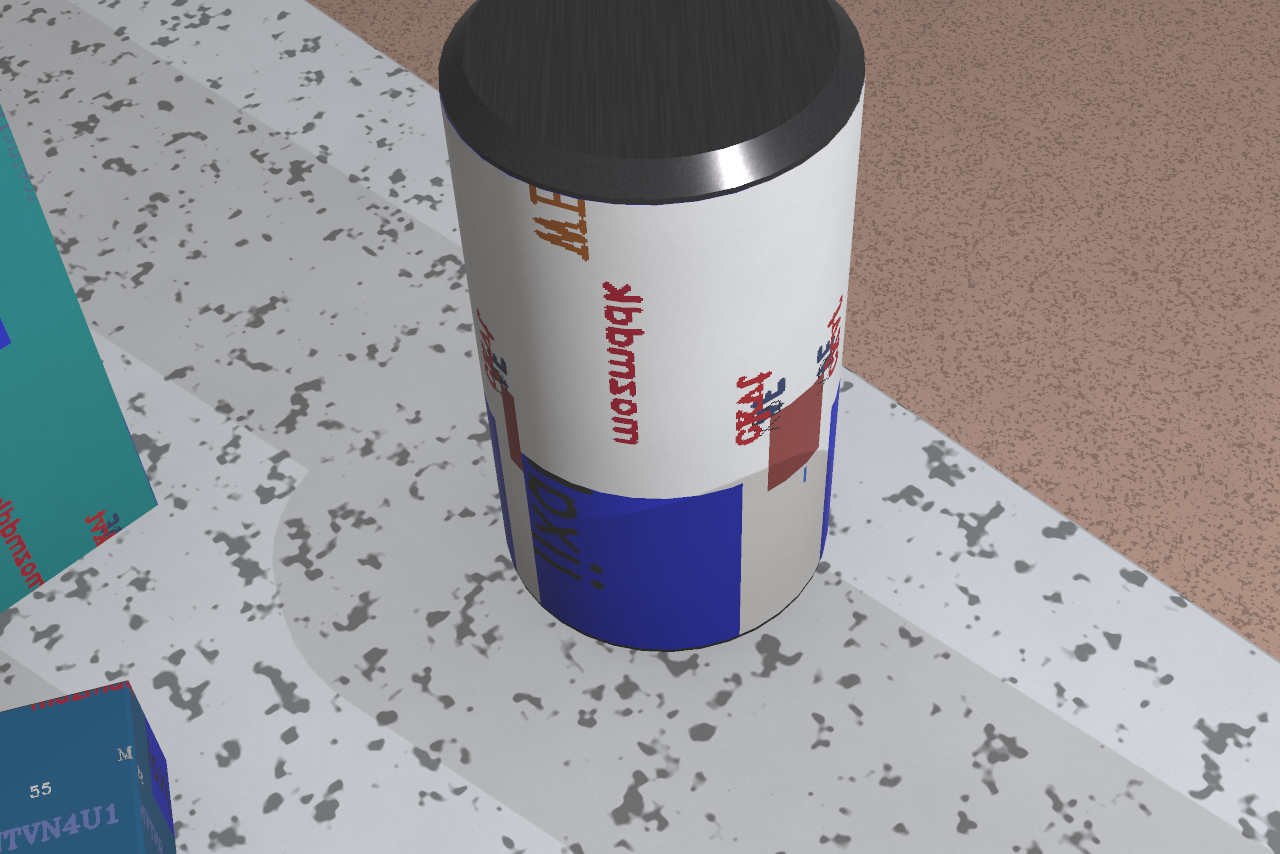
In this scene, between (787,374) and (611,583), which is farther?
(611,583)

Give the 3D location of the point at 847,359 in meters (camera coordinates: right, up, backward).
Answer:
(0.150, 0.049, -1.211)

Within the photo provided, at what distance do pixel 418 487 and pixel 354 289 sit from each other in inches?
2.56

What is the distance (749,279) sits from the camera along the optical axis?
0.254 m

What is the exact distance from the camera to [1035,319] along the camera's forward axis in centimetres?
123.2

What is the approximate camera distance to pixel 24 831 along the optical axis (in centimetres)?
27.4

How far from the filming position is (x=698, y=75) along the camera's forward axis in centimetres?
25.0

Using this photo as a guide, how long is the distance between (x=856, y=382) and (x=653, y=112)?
0.142 m

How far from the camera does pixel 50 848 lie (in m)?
0.272

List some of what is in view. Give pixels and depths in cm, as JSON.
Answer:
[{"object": "can", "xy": [658, 296], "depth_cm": 25.2}]

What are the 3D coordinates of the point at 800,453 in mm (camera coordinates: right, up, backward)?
(28, -5, -296)

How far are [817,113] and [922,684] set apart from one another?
0.410 ft

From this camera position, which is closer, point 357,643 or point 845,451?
point 357,643

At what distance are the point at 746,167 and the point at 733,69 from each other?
2.0 centimetres

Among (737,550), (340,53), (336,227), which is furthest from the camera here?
(340,53)

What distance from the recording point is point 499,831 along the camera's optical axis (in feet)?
0.995

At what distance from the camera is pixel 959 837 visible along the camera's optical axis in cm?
30.0

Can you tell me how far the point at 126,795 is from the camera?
0.912 feet
